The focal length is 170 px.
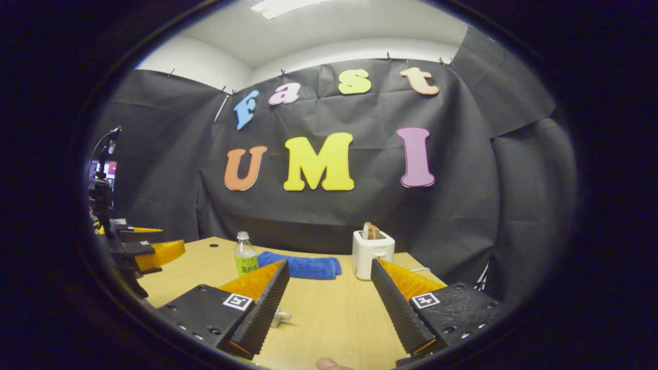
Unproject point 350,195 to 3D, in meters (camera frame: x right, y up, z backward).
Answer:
(0.092, -0.031, -0.726)

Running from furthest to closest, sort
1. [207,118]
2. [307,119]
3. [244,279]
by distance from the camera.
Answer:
[207,118] > [307,119] > [244,279]

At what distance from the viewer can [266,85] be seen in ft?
3.549

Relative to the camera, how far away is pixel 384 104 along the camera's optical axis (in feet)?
2.517

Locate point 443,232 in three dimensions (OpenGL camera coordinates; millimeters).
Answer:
(495, -213, -574)

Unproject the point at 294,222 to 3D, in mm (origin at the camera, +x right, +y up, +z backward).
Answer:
(-171, -184, -775)

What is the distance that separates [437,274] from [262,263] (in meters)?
0.780

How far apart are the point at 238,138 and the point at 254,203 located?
565 millimetres

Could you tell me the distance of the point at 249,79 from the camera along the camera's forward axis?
4.552 feet

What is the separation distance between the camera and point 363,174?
721 mm

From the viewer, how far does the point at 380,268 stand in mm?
116

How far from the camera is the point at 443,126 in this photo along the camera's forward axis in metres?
0.621

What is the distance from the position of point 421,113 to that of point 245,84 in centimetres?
176.7

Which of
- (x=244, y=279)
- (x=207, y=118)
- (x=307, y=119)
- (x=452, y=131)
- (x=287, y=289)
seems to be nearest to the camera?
(x=244, y=279)

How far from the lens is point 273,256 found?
2.138 feet

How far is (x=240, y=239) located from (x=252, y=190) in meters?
0.563

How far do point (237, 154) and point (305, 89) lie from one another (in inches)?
27.05

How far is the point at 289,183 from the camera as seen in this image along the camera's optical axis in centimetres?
81.8

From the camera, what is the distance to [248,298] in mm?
63

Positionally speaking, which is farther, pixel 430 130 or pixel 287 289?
pixel 430 130

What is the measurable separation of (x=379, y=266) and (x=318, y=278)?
18.53 inches

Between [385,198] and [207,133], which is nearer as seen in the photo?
[385,198]
